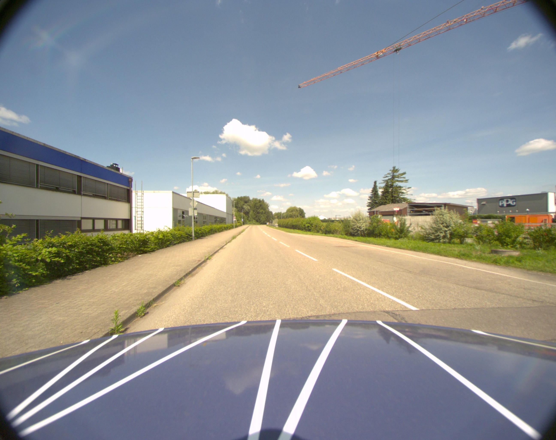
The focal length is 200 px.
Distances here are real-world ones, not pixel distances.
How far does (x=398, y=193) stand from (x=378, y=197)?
6844mm

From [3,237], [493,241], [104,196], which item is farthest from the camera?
[104,196]

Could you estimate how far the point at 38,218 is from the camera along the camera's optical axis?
10.2m

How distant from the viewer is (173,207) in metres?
18.6

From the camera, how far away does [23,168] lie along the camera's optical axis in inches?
383

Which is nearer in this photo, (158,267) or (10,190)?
(158,267)

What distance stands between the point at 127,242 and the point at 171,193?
11.6 m

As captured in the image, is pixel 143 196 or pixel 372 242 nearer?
pixel 372 242

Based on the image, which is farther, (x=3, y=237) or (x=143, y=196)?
(x=143, y=196)

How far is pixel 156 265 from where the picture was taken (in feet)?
23.6

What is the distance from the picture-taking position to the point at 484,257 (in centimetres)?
800

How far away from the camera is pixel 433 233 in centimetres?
1377

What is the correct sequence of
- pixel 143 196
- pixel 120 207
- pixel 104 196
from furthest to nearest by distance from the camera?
1. pixel 143 196
2. pixel 120 207
3. pixel 104 196

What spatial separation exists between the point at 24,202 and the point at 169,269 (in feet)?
31.4

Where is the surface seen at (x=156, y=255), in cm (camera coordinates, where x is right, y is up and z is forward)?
(-577, -156, 915)

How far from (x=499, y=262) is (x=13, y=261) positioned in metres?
14.2

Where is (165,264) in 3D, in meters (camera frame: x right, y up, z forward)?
(-4.37, -1.60, 7.49)

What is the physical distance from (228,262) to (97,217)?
486 inches

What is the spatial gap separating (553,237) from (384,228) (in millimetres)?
9284

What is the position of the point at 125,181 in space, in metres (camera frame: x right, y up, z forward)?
(-13.44, 3.55, 17.12)

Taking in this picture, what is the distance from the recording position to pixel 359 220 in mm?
19788

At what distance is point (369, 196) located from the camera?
6394cm

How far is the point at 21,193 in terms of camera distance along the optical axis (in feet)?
31.0
